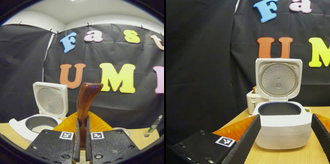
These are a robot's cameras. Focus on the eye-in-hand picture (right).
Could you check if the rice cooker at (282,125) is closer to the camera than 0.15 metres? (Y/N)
N
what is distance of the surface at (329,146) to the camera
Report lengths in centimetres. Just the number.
6.0
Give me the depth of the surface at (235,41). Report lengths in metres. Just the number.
0.922
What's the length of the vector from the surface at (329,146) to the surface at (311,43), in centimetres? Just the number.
89.5
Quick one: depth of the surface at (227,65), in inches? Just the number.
36.4
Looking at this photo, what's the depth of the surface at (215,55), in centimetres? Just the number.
83.0
